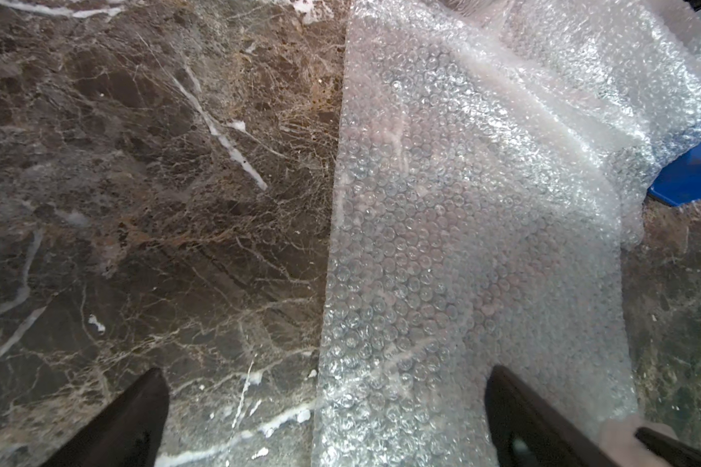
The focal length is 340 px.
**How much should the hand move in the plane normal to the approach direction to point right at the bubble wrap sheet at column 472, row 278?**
right by 0.116m, down by 0.089m

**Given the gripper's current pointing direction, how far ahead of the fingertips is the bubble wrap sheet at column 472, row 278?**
0.147m

